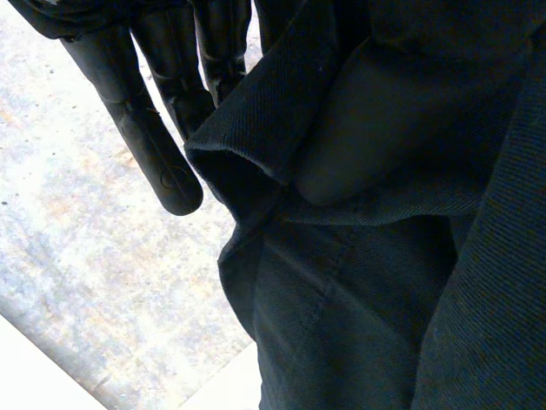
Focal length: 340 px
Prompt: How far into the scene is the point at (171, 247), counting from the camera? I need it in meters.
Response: Roughly 0.599 meters from the viewpoint.

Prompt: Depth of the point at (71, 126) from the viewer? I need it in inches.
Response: About 21.5 inches from the camera.

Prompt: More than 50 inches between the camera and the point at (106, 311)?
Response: No.

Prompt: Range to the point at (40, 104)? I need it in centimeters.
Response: The point at (40, 104) sits about 53.3 centimeters away.

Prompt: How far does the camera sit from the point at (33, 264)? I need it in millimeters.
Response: That's 553 millimeters.

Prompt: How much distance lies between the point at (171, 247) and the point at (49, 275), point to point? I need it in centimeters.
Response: Looks like 20.2 centimeters.

